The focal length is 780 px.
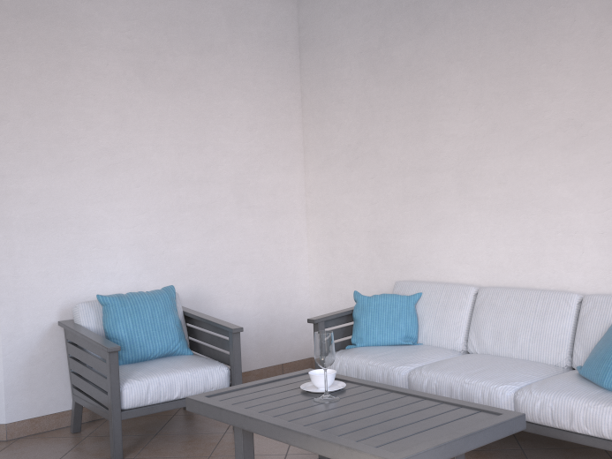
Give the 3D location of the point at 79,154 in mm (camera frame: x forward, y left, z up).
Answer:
(4835, 1387, 463)

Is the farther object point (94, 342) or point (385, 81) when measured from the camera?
point (385, 81)

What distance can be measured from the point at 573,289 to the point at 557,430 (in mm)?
1040

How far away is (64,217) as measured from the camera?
478cm

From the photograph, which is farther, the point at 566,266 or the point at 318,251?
the point at 318,251

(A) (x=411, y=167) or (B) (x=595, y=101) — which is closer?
(B) (x=595, y=101)

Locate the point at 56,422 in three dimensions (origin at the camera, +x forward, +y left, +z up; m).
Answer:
(4.76, 1.49, -1.15)

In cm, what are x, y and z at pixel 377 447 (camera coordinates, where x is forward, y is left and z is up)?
(266, -24, -73)

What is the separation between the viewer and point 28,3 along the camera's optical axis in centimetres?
463

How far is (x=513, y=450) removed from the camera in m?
3.94

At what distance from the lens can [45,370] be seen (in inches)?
186

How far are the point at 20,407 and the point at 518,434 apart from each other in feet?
9.28

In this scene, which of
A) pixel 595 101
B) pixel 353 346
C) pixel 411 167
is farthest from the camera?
pixel 411 167

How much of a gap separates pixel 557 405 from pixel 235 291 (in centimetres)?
269

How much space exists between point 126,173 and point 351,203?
1.58 metres

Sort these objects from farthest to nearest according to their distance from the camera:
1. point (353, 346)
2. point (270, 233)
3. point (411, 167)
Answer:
point (270, 233)
point (411, 167)
point (353, 346)

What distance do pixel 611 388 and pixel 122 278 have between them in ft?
9.87

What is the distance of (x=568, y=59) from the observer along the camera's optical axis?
4.19 metres

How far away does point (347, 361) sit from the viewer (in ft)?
14.8

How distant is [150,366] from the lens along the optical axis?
14.5 ft

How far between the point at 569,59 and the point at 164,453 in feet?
9.93

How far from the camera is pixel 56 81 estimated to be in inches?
187

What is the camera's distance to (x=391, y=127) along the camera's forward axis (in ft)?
17.2
